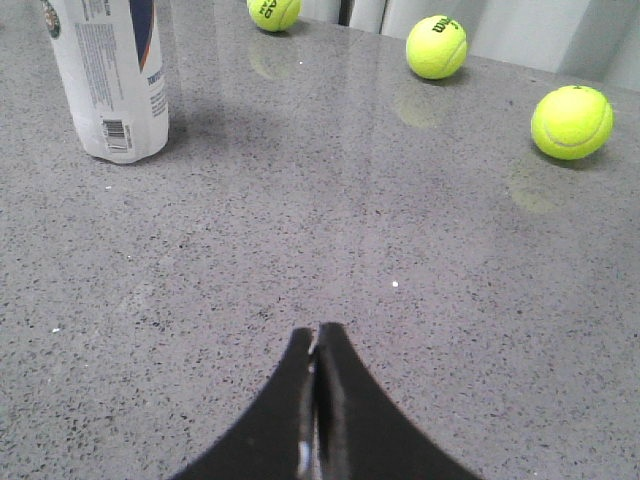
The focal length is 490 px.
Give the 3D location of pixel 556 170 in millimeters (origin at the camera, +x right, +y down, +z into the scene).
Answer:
(219, -53, 453)

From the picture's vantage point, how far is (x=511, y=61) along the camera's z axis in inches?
25.21

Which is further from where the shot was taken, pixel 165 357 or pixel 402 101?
pixel 402 101

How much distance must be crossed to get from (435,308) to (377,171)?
150 mm

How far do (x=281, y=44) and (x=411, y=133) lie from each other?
0.232 m

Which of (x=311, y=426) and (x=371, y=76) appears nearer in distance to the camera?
(x=311, y=426)

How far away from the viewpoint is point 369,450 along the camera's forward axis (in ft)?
0.220

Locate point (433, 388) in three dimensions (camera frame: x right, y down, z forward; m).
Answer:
(0.066, 0.090, 0.279)

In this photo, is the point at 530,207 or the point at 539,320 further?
the point at 530,207

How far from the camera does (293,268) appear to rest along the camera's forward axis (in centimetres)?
33.7

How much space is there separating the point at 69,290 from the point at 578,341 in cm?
31.9

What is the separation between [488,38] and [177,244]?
0.507 metres

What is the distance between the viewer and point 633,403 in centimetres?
28.2

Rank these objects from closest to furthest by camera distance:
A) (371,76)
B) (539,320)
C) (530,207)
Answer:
(539,320), (530,207), (371,76)

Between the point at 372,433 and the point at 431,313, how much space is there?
0.257 metres

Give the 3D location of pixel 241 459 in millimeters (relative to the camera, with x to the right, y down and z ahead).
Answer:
(-10, 30, 65)

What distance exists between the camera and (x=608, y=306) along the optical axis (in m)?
0.336

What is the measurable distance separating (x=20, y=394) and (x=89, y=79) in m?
0.214

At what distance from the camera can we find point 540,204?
41.3 cm

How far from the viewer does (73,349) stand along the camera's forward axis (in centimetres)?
27.9

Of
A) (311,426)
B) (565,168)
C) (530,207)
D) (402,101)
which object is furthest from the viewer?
(402,101)

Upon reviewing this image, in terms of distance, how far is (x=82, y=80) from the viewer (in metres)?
0.353

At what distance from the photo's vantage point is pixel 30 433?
0.242 metres
